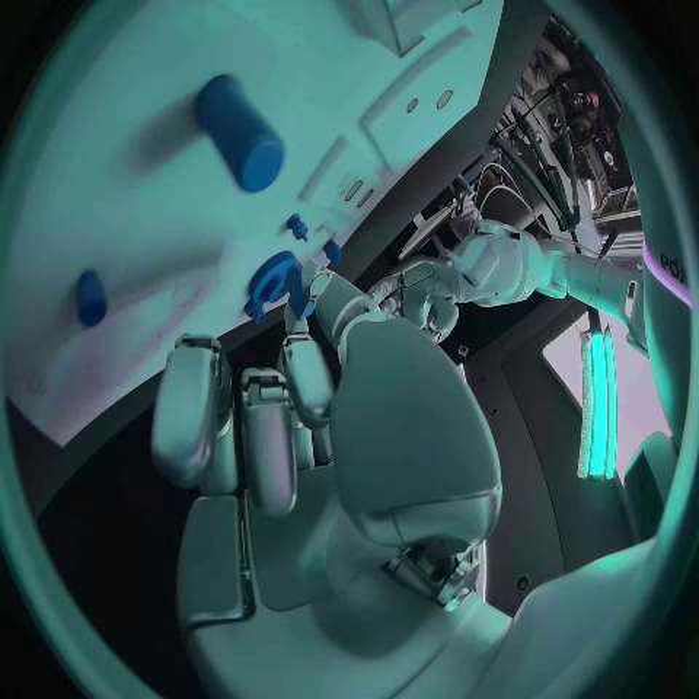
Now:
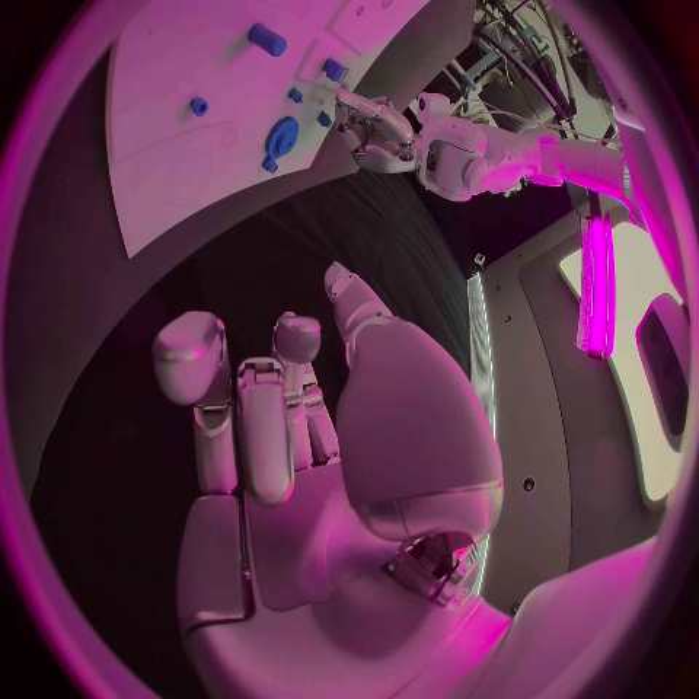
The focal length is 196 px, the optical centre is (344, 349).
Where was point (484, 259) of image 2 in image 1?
[467, 351]
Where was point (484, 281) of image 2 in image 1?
[467, 373]
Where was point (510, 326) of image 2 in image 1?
[496, 420]
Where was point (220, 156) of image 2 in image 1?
[176, 319]
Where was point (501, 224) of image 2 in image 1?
[484, 316]
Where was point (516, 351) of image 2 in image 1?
[503, 446]
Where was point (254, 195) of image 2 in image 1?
[233, 333]
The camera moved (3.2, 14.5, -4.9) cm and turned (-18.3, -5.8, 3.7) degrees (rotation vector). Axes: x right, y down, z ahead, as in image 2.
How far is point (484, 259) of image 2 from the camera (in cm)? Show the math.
In image 1: (467, 351)
Lens distortion: too large to triangulate
Estimated depth ≈ 227.2 cm
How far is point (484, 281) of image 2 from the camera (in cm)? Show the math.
In image 1: (467, 373)
Lens distortion: too large to triangulate
Estimated depth ≈ 217.7 cm
